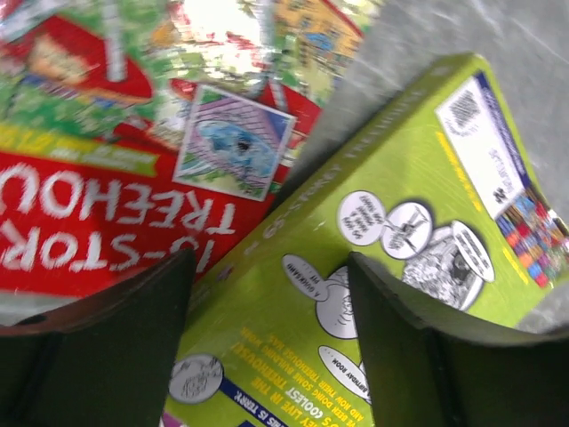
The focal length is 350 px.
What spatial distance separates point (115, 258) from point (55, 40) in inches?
2.99

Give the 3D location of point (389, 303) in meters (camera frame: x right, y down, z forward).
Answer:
(0.027, 0.022, 0.088)

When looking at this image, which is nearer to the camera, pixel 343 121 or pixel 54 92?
pixel 54 92

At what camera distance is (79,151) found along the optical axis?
0.116 metres

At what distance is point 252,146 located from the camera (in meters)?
0.136

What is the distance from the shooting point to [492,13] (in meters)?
0.161

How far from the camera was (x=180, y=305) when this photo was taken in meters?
0.125

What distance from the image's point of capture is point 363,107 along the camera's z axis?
162mm

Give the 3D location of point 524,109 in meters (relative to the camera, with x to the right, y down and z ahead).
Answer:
(0.135, -0.059, 0.192)

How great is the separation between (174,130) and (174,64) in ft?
0.072

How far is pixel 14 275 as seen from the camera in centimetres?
12.5

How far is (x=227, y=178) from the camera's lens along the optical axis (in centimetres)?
13.7

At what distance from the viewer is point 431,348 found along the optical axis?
6.3 centimetres

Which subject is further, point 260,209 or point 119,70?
point 260,209

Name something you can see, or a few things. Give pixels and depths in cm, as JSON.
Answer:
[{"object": "red Treehouse book", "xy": [80, 196], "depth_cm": 12.1}]

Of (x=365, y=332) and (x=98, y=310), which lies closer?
(x=98, y=310)

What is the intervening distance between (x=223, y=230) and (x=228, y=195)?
16 millimetres

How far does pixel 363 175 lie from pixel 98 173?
9.7cm
